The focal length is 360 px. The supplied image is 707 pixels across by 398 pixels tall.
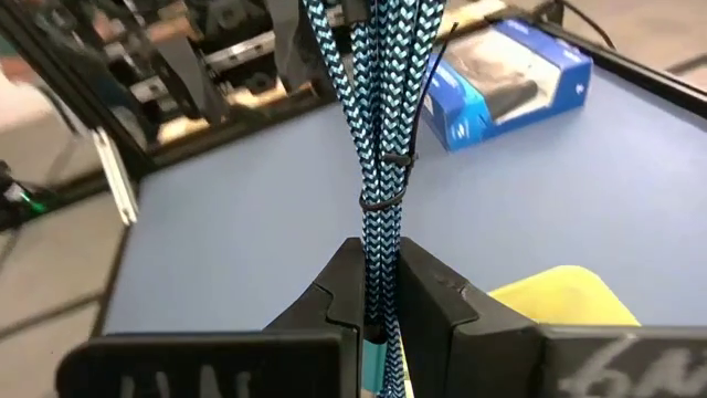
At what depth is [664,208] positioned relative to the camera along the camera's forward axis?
32.9cm

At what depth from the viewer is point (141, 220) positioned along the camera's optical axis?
1.797 ft

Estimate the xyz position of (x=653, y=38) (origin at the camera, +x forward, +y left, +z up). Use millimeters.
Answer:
(1768, -1485, 785)

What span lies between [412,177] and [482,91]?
130 millimetres

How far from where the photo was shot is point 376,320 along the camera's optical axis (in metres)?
0.09

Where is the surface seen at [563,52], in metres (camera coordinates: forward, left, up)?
(0.435, -0.256, 0.176)

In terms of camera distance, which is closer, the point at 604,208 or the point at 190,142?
the point at 604,208

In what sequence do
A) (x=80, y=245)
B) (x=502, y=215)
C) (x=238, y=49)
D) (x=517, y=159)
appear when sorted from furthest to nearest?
(x=80, y=245), (x=517, y=159), (x=502, y=215), (x=238, y=49)

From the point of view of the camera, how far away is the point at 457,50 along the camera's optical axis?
513 millimetres

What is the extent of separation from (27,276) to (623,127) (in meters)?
0.82

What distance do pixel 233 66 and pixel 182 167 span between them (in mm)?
420

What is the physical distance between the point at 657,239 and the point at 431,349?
0.35 m

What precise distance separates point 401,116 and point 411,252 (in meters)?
0.04

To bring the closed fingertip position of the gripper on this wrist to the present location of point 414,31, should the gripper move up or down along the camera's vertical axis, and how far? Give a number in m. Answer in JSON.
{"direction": "up", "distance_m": 0.051}

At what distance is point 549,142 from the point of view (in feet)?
1.39

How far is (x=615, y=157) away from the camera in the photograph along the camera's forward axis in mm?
382

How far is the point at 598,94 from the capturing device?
0.46 meters

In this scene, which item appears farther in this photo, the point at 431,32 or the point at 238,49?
the point at 238,49

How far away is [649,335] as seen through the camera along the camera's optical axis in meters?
0.04

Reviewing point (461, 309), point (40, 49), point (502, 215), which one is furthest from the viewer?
point (40, 49)

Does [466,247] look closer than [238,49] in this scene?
No

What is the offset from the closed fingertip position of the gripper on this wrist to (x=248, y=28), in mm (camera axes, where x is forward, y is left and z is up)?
(135, 81, 133)

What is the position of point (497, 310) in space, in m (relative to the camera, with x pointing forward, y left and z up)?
(0.065, -0.026, -0.020)

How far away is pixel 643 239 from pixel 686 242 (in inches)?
1.14

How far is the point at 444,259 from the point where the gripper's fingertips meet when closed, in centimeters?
26.4

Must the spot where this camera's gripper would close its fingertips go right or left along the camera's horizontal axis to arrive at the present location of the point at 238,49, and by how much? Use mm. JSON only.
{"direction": "left", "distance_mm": 90}

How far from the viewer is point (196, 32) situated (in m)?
0.24
